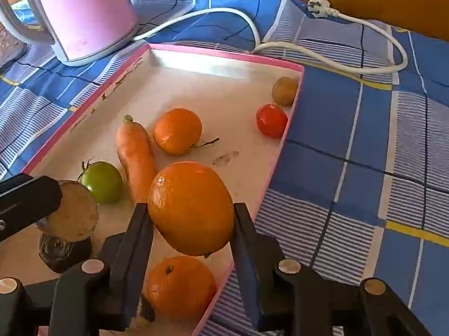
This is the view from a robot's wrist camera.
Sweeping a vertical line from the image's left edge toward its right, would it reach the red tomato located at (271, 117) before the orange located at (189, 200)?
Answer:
no
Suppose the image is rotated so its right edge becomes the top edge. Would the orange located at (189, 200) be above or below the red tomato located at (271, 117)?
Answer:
below
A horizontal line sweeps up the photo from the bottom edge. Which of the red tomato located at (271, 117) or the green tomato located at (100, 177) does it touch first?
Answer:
the green tomato
